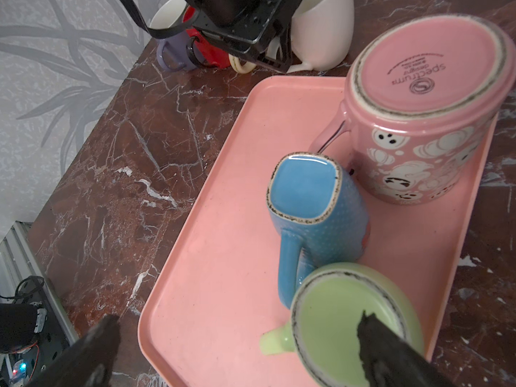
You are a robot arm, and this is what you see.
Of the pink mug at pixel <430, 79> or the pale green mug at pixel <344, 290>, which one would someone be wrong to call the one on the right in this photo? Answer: the pale green mug
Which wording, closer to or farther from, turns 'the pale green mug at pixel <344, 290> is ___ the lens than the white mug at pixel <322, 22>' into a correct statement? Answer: closer to
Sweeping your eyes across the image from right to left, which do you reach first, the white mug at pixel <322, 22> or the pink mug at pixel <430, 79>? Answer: the pink mug
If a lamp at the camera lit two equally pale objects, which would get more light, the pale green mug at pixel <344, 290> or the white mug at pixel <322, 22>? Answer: the pale green mug
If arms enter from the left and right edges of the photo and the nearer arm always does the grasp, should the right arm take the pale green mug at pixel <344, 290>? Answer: yes
